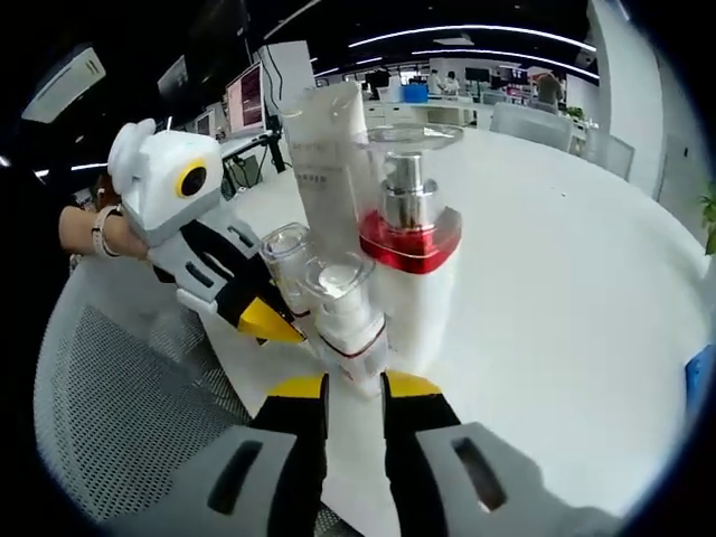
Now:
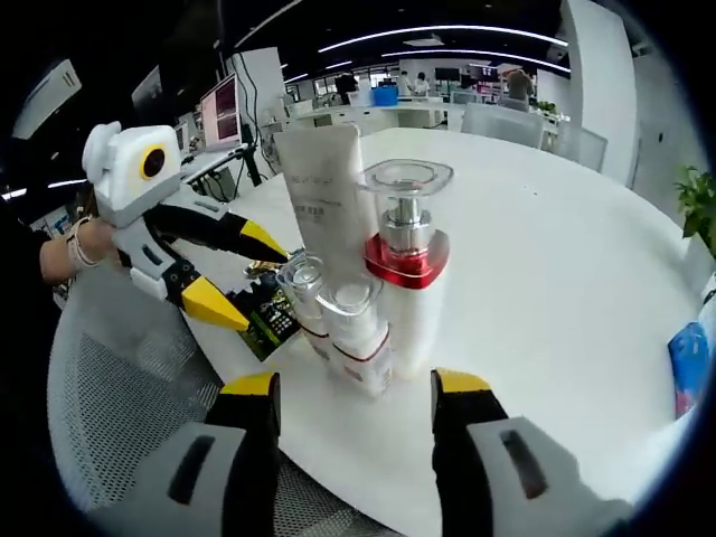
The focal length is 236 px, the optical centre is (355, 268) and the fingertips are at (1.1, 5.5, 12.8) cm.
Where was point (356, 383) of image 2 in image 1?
[348, 381]
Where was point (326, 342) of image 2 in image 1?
[312, 331]
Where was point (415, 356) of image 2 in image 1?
[420, 356]
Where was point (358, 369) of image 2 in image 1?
[346, 366]
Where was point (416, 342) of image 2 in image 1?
[420, 340]
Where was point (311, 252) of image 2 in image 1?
[308, 227]
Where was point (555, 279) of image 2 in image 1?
[575, 286]
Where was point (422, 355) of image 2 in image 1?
[428, 355]
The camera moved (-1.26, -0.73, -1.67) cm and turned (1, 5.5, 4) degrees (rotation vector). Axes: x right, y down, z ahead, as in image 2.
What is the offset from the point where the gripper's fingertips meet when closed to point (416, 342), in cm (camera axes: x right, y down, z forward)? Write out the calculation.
In image 1: (420, 340)
Lens distortion: small
Corrected for the turn = (420, 340) rotated by (-1, -5.5, -4) degrees = (401, 339)
Parallax in x = 401 - 416 = -15 px
Pixels from centre = 401 - 355 = 46 px
Depth = (focal length * move right - pixels from centre * move ahead) / parallax = (236 * (-1.26) - 46 * (-1.67)) / (-15) = (-297.36 - (-76.82)) / (-15) = -220.54 / (-15) = 14.7 cm
Right of the camera ~ 4.0 cm
Down from the camera ~ 4.9 cm
Offset = (right, down, depth) - fingertips = (4.0, 4.9, 14.7) - (1.1, 5.5, 12.8) = (2.9, -0.6, 1.9) cm
If I closed now, would that point be between the fingertips? no
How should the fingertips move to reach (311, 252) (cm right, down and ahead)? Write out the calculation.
In image 1: (308, 227)
Lens distortion: small
Corrected for the turn = (308, 227) rotated by (-1, -5.5, -4) degrees = (281, 235)
Parallax in x = 281 - 311 = -30 px
Pixels from centre = 281 - 355 = -74 px
Depth = (focal length * move right - pixels from centre * move ahead) / parallax = (236 * (-1.26) - (-74) * (-1.67)) / (-30) = (-297.36 - 123.58) / (-30) = -420.94 / (-30) = 14.0 cm
Right of the camera = (x - centre x) * depth / focal length = (311 - 355) * 14.0 / 236 = -2.6 cm
Down from the camera = (y - centre y) * depth / focal length = (252 - 268) * 14.0 / 236 = -0.9 cm
Offset = (right, down, depth) - fingertips = (-2.6, -0.9, 14.0) - (1.1, 5.5, 12.8) = (-3.7, -6.4, 1.2) cm
If I closed now, would that point be between the fingertips? no
